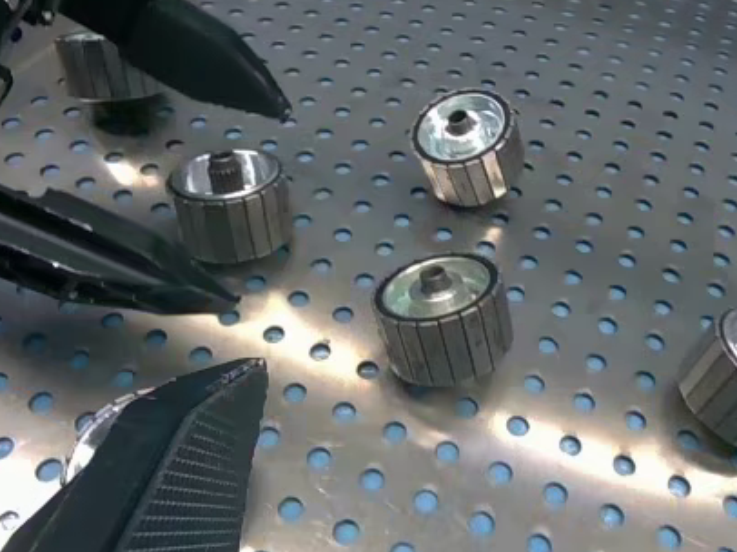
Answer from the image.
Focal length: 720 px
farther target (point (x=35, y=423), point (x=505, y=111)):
point (x=505, y=111)
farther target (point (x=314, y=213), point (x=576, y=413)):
point (x=314, y=213)
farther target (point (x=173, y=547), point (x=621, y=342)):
point (x=621, y=342)
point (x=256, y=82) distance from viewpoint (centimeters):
23
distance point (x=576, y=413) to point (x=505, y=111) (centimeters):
11
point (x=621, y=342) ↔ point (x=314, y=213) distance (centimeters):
11
